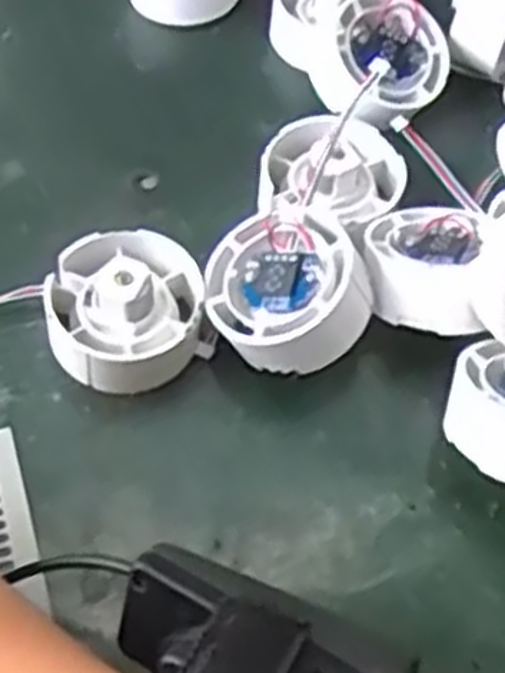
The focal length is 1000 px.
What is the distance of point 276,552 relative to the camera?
32.3 centimetres

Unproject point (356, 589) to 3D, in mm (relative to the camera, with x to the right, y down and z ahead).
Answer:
(31, 76, 316)

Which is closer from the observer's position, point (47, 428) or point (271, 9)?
point (47, 428)

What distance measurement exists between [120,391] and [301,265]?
76mm

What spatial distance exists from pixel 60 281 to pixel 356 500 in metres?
0.13

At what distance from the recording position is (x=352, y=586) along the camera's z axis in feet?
1.04

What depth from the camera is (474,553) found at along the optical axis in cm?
32.7

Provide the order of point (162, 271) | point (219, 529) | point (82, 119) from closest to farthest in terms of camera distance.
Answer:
point (219, 529)
point (162, 271)
point (82, 119)

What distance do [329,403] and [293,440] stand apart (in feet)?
0.07

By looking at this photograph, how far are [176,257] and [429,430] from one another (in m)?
0.11

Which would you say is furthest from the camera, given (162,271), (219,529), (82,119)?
(82,119)

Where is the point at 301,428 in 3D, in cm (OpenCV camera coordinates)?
(1.6, 3.1, 34.9)

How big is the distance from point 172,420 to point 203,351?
0.03 meters

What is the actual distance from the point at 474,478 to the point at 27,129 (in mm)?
230

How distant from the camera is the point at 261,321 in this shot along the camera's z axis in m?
0.34

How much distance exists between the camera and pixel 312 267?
0.34 m

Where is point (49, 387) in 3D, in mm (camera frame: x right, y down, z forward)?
(-71, 18, 351)

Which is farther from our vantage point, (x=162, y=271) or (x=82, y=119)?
(x=82, y=119)

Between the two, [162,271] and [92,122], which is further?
[92,122]

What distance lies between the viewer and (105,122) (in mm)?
435

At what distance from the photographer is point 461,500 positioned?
33.8cm

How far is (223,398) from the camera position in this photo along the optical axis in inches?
13.87

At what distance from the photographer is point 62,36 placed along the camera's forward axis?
1.482ft
